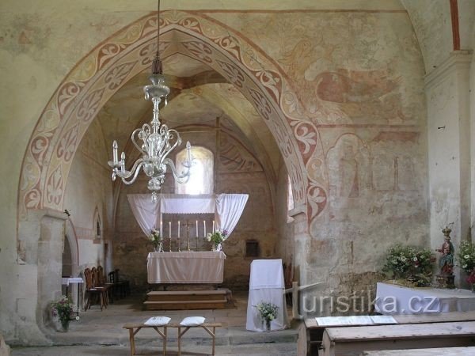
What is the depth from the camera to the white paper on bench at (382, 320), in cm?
479.7
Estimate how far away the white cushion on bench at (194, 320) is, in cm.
706.6
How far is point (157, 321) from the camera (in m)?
7.064
